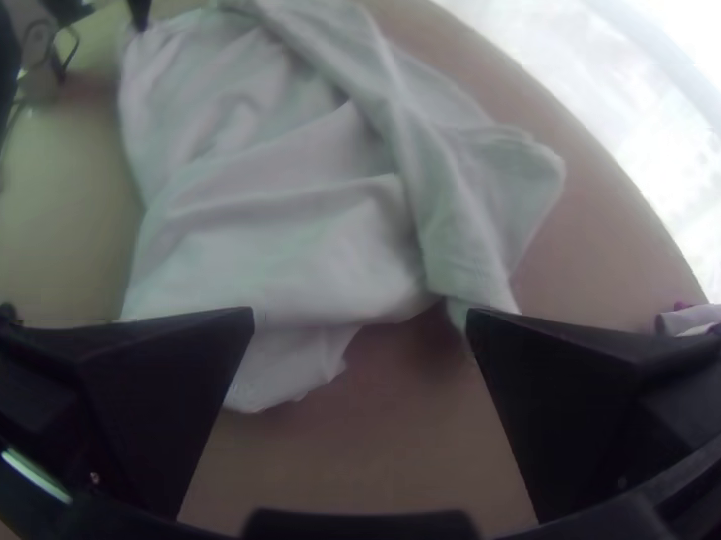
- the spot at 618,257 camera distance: 31.0 centimetres.
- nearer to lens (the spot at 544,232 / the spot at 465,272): The spot at 465,272.
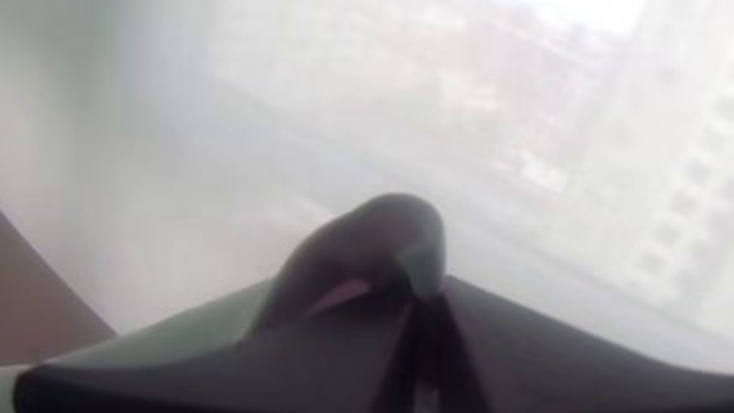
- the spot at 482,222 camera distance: 53.1 centimetres.
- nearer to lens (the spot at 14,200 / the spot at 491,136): The spot at 491,136.
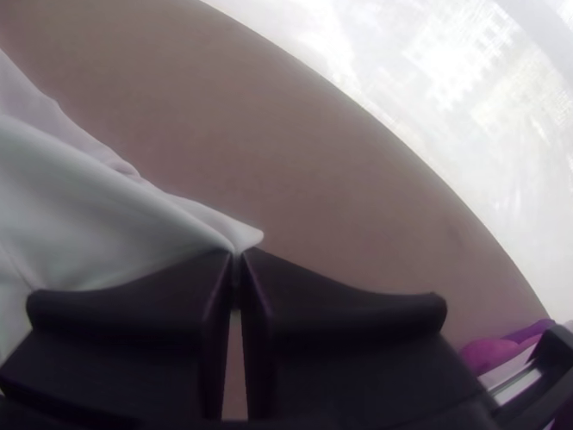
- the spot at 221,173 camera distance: 19.6 centimetres.
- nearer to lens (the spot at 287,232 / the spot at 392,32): The spot at 287,232.
